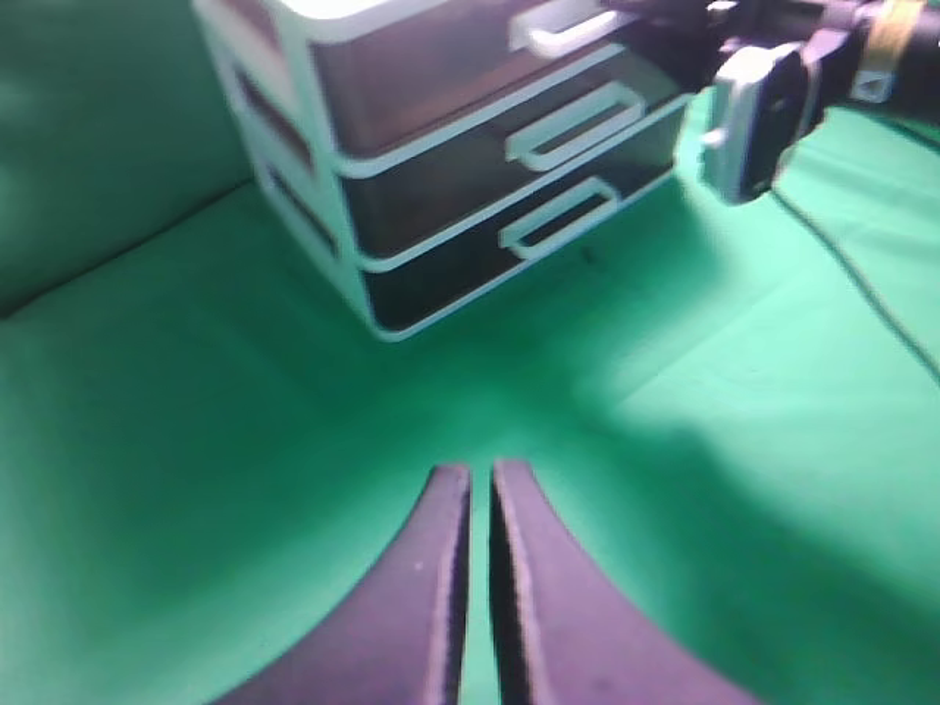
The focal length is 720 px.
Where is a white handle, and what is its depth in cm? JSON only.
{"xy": [592, 187], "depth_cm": 58.6}
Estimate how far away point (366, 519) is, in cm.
50.1
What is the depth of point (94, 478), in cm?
52.0
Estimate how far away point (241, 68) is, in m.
0.54
